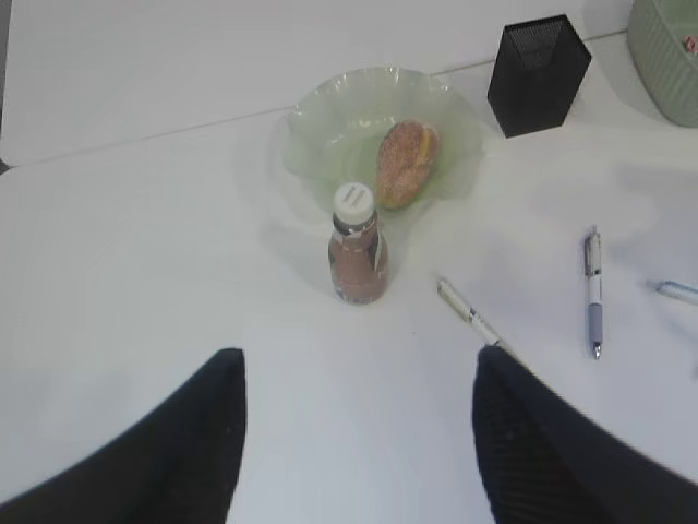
Q: How far is point column 609, row 98 from where the picture was taken in centimeters?
A: 66.9
Q: So how far away from us is point column 21, row 255 in this picture in centimeters?
A: 61.2
Q: Give me the range from the camera to point column 308, row 146. (in centimeters)
A: 61.6
